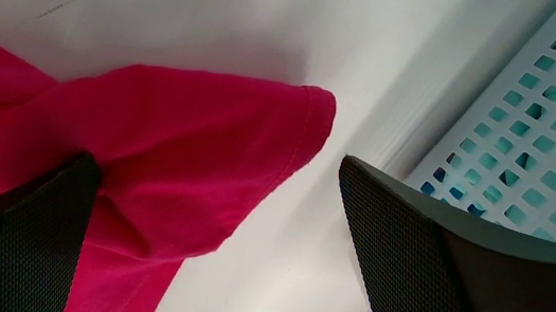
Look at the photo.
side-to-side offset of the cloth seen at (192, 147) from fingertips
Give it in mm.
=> 8 mm left
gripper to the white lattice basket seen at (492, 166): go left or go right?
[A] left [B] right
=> [B]
